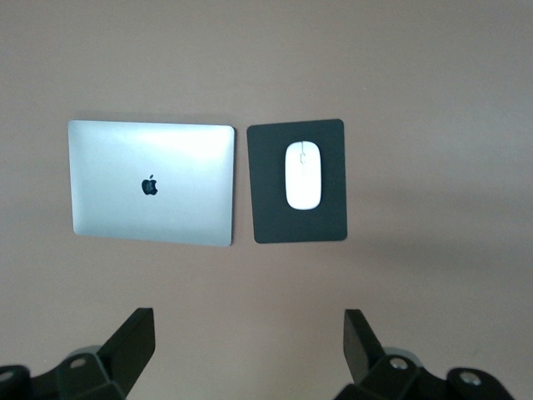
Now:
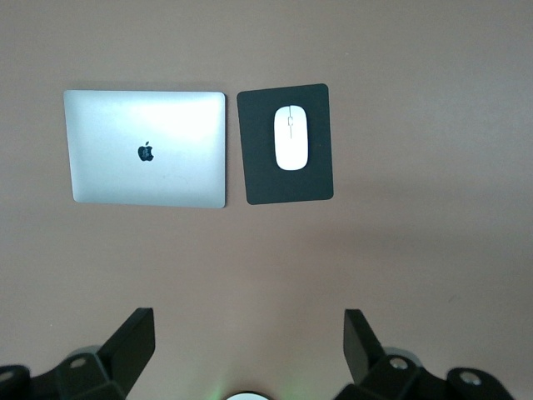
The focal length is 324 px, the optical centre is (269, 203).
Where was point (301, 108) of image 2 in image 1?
[315, 144]
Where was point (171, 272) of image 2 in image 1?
[173, 312]
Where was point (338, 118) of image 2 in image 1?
[354, 155]
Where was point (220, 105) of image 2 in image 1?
[228, 139]
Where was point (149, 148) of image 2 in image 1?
[153, 182]
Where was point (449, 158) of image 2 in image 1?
[474, 201]
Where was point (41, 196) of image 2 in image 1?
[41, 227]
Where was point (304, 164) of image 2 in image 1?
[317, 203]
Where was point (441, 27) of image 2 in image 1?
[467, 62]
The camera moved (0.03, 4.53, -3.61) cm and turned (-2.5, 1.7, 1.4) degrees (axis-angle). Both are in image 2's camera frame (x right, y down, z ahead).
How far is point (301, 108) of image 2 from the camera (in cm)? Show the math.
Match in image 1: (315, 144)
Lens distortion: small
Without the rotation = (315, 144) rotated by (2.5, -1.7, -1.4) degrees = (304, 129)
Parallax in y = 129 - 108 = 21 px
Pixels from centre = 129 - 203 = -74 px
Depth = (focal length · move down - pixels from centre · move ahead) / parallax = (324 · 4.53 - (-74) · (-3.61)) / 21 = (1467.72 - 267.14) / 21 = 1200.58 / 21 = 57.2 cm
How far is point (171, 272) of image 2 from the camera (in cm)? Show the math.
Match in image 1: (173, 312)
Lens distortion: small
Without the rotation = (173, 312) rotated by (2.5, -1.7, -1.4) degrees = (166, 300)
Parallax in y = 300 - 272 = 28 px
Pixels from centre = 300 - 203 = 97 px
Depth = (focal length · move down - pixels from centre · move ahead) / parallax = (324 · 4.53 - 97 · (-3.61)) / 28 = (1467.72 - (-350.17)) / 28 = 1817.89 / 28 = 64.9 cm
